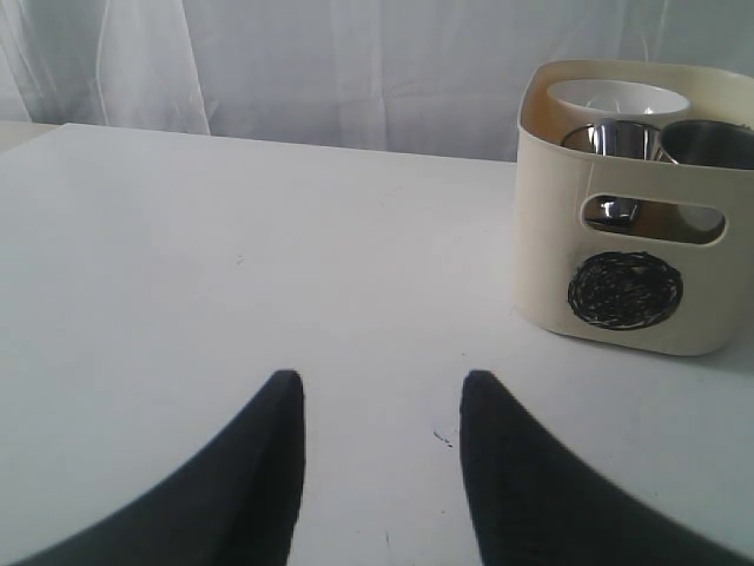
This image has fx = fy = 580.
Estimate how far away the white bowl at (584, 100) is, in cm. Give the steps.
Actual span ≈ 13.2 cm
Opposite edges: (553, 109), (686, 98)
Span in the image = √((686 − 553)² + (109 − 98)²) = 133 px
Distance from the camera = focal length × actual span ÷ span in the image = 580 × 13.2 ÷ 133 = 57.6 cm
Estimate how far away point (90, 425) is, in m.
0.368
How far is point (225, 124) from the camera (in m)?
0.889
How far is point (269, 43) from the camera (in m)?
0.820
